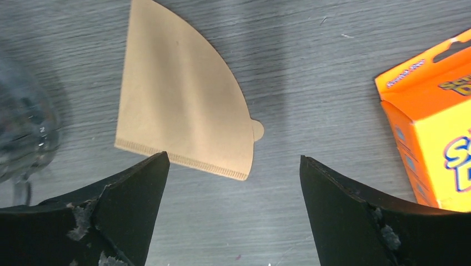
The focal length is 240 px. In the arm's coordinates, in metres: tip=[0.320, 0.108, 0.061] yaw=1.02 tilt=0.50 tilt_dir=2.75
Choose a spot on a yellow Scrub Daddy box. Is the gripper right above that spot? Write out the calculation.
Yellow Scrub Daddy box: pixel (424, 88)
Where the gripper would land: (238, 133)
Error right in the picture ≈ 0.122 m
Error up in the picture ≈ 0.042 m
Picture right, in the arm's axes = (cos(yaw), sin(yaw)) = (cos(1.02), sin(1.02)) = (0.523, 0.852)
Picture up, in the arm's axes = (-sin(yaw), cos(yaw)) = (-0.852, 0.523)
Move = error right · picture right + error up · picture up = 0.122 · (0.523, 0.852) + 0.042 · (-0.852, 0.523) = (0.028, 0.126) m
Goal = tip + move = (0.320, 0.108) + (0.028, 0.126) = (0.348, 0.234) m
Distance to move = √(0.028² + 0.126²) = 0.129 m
Lined up (within 0.02 m)? 0.129 ≥ 0.02, so no
